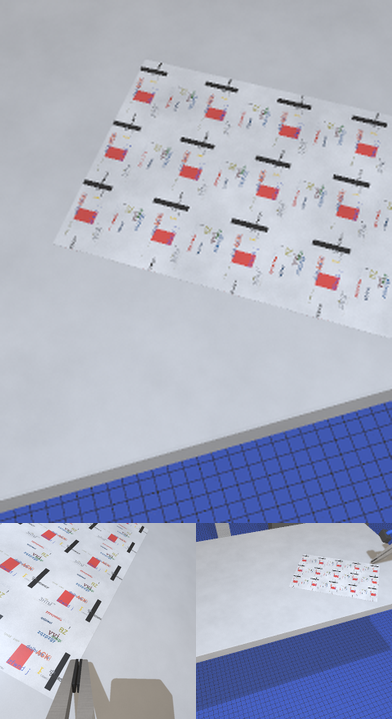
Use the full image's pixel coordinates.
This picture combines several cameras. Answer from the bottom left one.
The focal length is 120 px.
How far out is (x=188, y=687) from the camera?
0.128 m

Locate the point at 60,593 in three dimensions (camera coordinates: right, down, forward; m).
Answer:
(-0.040, -0.028, 0.124)

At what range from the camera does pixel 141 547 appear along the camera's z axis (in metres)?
0.201

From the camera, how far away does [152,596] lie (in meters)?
0.164

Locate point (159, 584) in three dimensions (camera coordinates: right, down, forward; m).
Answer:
(0.088, -0.052, 0.178)

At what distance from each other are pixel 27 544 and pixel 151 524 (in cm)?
23.4

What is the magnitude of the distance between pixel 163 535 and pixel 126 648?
0.244 metres

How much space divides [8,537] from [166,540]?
0.259 metres

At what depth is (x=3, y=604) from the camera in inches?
4.05

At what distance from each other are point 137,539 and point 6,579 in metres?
0.205

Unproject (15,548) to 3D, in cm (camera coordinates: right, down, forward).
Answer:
(-9.1, -8.0, 12.8)

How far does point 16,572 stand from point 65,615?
0.219 feet

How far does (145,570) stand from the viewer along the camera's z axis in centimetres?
18.1

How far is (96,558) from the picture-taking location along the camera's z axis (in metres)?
0.160

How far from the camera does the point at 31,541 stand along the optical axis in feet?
0.454

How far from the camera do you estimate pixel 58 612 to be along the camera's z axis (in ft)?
0.380

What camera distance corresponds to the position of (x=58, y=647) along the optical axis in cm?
10.4
